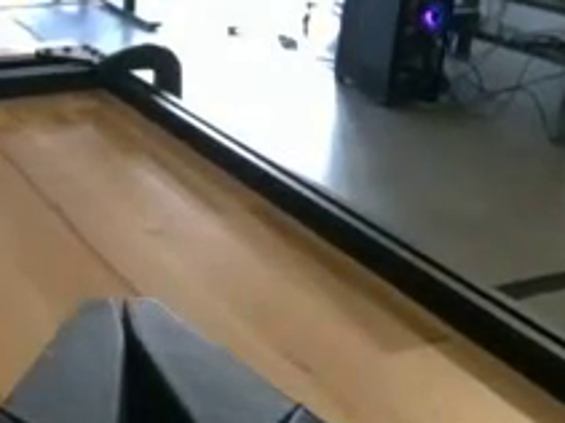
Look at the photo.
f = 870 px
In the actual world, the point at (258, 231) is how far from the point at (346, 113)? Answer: 117.3 inches.
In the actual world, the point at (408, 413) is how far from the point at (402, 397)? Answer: 0.4 inches.
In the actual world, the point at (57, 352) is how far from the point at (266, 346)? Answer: 14.0 inches.
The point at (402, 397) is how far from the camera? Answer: 16.4 inches.
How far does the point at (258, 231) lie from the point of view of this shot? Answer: 21.9 inches.
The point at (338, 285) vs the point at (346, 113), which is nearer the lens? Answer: The point at (338, 285).
